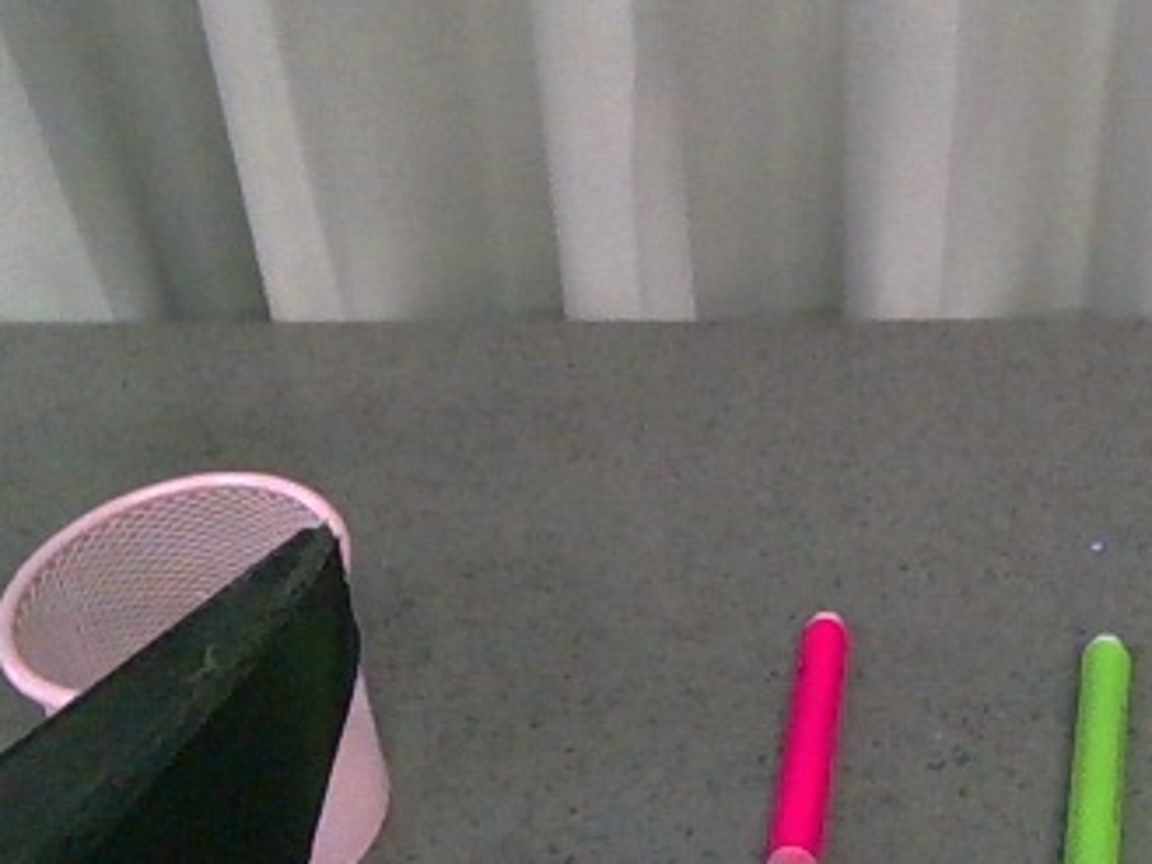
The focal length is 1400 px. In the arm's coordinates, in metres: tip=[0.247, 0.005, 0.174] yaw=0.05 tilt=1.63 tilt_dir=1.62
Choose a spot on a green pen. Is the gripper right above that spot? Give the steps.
Green pen: at (1104, 704)
Where the gripper would land: below the image
Error right in the image ≈ 0.086 m
Error up in the image ≈ 0.254 m
Image right, in the arm's axes = (cos(yaw), sin(yaw)) = (cos(0.05), sin(0.05)) = (0.999, 0.050)
Image up, in the arm's axes = (-sin(yaw), cos(yaw)) = (-0.050, 0.999)
Move = error right × image right + error up × image up = 0.086 × (0.999, 0.050) + 0.254 × (-0.050, 0.999) = (0.073, 0.258) m
Goal = tip + move = (0.247, 0.005) + (0.073, 0.258) = (0.320, 0.263) m
Length of the move = √(0.073² + 0.258²) = 0.268 m
Lined up (within 0.02 m)? 0.268 ≥ 0.02, so no
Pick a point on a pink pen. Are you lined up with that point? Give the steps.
Pink pen: at (824, 666)
Where the gripper would land: below the image
Error right in the image ≈ -0.003 m
Error up in the image ≈ 0.273 m
Image right, in the arm's axes = (cos(yaw), sin(yaw)) = (cos(0.05), sin(0.05)) = (0.999, 0.050)
Image up, in the arm's axes = (-sin(yaw), cos(yaw)) = (-0.050, 0.999)
Move = error right × image right + error up × image up = -0.003 × (0.999, 0.050) + 0.273 × (-0.050, 0.999) = (-0.017, 0.273) m
Goal = tip + move = (0.247, 0.005) + (-0.017, 0.273) = (0.230, 0.278) m
Length of the move = √((-0.017)² + 0.273²) = 0.274 m
Lined up (within 0.02 m)? 0.274 ≥ 0.02, so no
